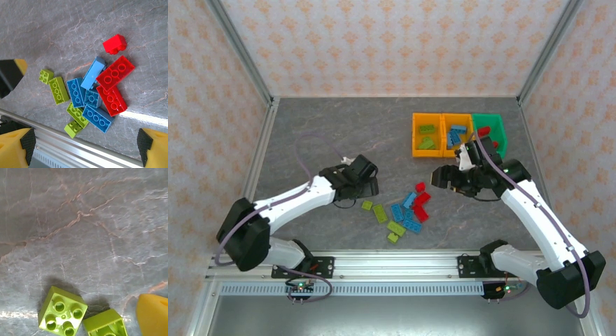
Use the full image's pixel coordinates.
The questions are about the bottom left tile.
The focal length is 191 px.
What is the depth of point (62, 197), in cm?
17.1
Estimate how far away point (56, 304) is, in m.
0.155
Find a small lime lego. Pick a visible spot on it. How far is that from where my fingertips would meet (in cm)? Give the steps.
Where the fingertips would meet: pixel (61, 302), depth ≈ 9.4 cm
Small lime lego: pixel (62, 312), depth ≈ 15.5 cm
Ahead = object depth - fingertip depth = 15.5 - 9.4 = 6.1 cm
Right of the fingertips ≈ 0.2 cm
Down from the fingertips ≈ 3.1 cm
Straight-line distance = sqrt(ahead^2 + right^2 + down^2) = sqrt(6.1^2 + 0.2^2 + 3.1^2) = 6.8 cm
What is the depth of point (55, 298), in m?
0.155
